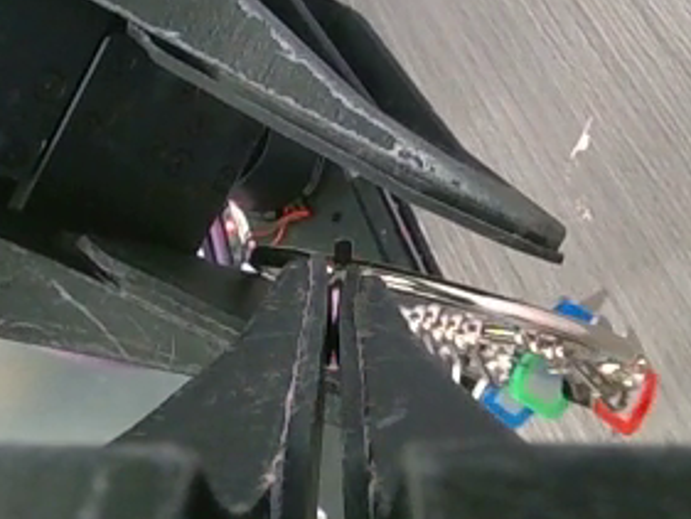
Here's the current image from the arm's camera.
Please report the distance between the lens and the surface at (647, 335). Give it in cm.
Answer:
46.1
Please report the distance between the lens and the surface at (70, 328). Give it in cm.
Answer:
16.7
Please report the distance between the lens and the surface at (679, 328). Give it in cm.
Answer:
45.5
